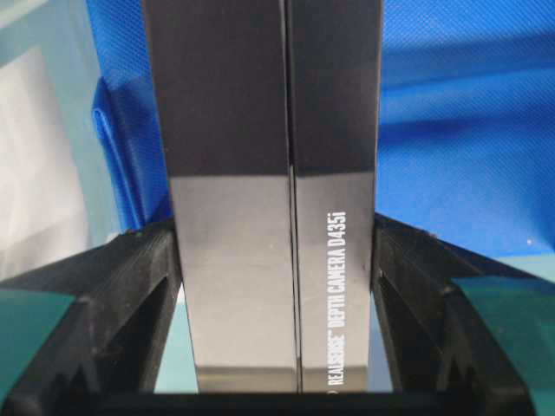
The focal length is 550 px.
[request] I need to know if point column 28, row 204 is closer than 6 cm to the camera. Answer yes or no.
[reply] No
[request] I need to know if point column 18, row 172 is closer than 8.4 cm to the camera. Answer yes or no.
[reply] No
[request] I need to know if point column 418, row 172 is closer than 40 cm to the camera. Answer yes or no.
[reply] Yes
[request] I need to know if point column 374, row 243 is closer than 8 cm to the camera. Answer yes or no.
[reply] No
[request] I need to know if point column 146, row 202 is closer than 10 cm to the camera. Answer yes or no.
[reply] No
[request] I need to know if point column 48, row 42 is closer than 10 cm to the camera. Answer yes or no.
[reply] No
